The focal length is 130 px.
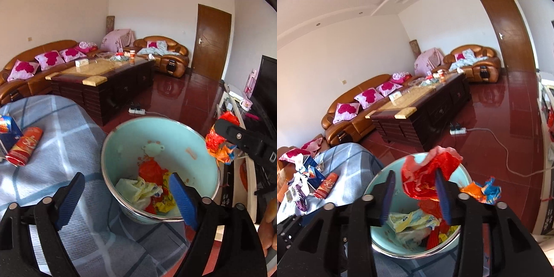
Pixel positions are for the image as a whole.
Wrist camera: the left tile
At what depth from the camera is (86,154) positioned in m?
0.191

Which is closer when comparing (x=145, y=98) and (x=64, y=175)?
(x=64, y=175)

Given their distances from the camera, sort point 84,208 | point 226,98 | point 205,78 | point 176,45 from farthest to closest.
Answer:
point 205,78, point 176,45, point 226,98, point 84,208

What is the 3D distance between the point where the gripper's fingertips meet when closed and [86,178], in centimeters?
6.9

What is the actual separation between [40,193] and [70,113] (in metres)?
0.185

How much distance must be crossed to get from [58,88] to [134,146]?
1.247m

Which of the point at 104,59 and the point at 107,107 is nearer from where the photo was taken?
the point at 107,107

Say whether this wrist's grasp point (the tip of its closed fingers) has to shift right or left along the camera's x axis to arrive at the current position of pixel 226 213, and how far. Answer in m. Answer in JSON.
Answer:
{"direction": "right", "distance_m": 0.071}

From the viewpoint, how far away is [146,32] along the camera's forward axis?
9.105 feet

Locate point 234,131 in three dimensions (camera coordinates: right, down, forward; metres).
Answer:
(0.095, -0.007, 0.104)

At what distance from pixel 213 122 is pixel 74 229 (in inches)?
65.15

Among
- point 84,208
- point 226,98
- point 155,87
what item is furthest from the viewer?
point 155,87

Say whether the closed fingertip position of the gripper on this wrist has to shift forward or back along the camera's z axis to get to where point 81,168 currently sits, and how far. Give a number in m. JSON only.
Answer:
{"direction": "forward", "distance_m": 0.043}

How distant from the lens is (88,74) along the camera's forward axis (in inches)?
39.82

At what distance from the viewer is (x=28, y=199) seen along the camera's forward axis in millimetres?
123

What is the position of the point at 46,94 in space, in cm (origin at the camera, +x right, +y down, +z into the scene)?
(-137.1, -68.0, 155.3)

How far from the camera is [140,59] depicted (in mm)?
1534

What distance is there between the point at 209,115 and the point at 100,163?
1682mm

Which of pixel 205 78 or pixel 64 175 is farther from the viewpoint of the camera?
pixel 205 78

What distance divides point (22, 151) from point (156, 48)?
9.604 ft

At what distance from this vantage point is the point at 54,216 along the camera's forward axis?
5.4cm

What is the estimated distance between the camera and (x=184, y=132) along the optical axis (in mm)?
294

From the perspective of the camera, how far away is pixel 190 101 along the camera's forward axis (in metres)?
1.731

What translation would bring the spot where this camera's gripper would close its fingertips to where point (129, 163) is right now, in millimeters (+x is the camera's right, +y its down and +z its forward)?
(-13, 31, 219)

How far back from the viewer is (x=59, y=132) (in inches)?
8.67

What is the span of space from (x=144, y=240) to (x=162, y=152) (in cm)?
25.8

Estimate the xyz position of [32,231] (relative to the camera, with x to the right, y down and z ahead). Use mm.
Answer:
(-131, 118, 91)
